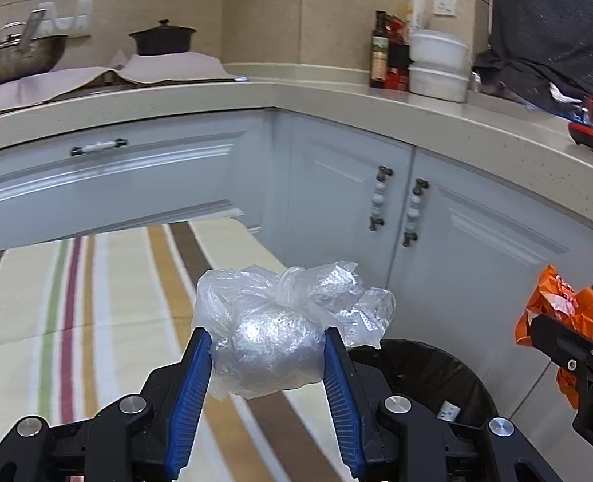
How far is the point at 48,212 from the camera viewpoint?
589 mm

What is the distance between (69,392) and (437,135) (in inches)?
21.08

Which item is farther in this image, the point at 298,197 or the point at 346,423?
the point at 298,197

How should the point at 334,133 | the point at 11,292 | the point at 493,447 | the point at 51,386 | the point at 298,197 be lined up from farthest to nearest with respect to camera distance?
the point at 298,197
the point at 334,133
the point at 11,292
the point at 51,386
the point at 493,447

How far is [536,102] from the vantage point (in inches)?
29.28

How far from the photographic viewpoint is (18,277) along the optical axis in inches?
13.19

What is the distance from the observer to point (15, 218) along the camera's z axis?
0.546 m

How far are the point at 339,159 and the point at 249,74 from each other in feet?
1.893

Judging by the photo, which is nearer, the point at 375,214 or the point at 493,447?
the point at 493,447

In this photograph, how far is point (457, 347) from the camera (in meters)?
0.551

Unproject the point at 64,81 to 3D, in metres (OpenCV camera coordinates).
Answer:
(-0.477, -0.342, 0.566)

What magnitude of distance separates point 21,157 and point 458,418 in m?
0.901

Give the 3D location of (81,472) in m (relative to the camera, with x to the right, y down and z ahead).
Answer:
(-0.049, 0.054, 0.057)

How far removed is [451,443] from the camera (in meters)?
0.067

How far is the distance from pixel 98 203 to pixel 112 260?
0.339m

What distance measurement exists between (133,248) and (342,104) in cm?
44.0

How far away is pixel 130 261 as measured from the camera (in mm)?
392

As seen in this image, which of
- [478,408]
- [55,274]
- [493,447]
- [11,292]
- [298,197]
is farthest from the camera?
[298,197]

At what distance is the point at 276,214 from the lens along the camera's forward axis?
3.059ft

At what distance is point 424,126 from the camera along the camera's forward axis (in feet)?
1.589

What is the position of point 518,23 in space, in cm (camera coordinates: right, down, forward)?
(69.9, -66.9, 77.2)

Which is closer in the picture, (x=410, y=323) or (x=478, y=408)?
(x=478, y=408)

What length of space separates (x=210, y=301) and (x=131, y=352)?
0.193m
